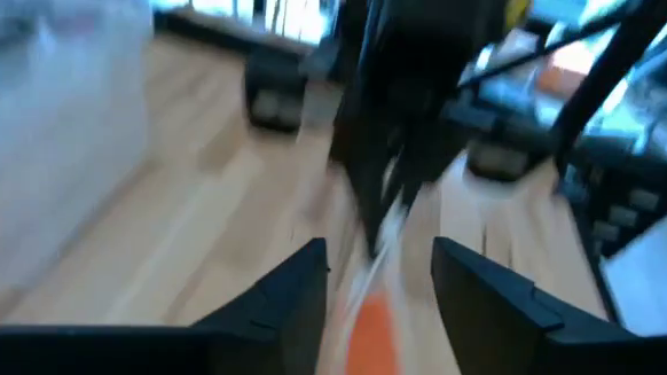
Which has the lower depth value, the wrapper at (384, 237) or the bandage at (374, 335)?

The wrapper

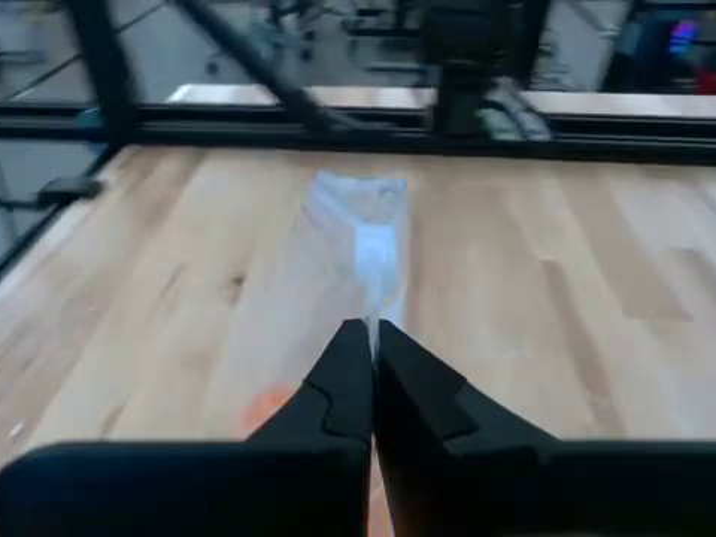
Which has the lower depth value, point (187, 170) or point (258, 396)?

Point (258, 396)

